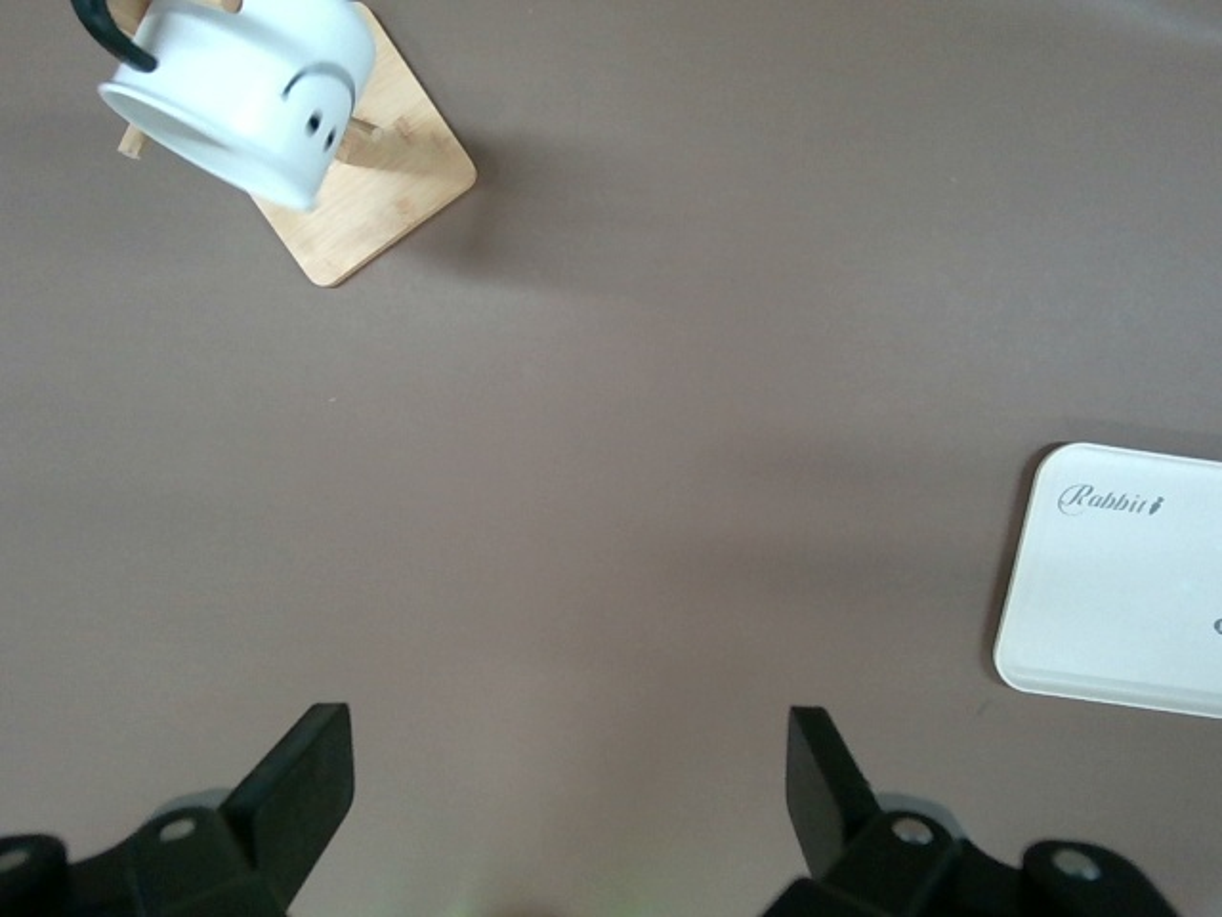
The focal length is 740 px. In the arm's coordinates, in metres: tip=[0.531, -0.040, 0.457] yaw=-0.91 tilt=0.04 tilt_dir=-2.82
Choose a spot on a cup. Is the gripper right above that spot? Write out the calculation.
Cup: pixel (249, 90)
Spot straight below the gripper: (612, 472)
Gap right in the image ≈ -0.142 m
Gap up in the image ≈ 0.202 m
Image right, in the arm's axes = (cos(yaw), sin(yaw)) = (cos(-0.91), sin(-0.91)) = (0.614, -0.790)
Image up, in the arm's axes = (-sin(yaw), cos(yaw)) = (0.790, 0.614)
Move = gap right * image right + gap up * image up = -0.142 * (0.614, -0.790) + 0.202 * (0.790, 0.614) = (0.072, 0.236) m
Target = tip + move = (0.531, -0.040) + (0.072, 0.236) = (0.603, 0.196) m
Length of the move = sqrt(0.072^2 + 0.236^2) = 0.247 m
Lined up (within 0.02 m)? 0.247 >= 0.02, so no
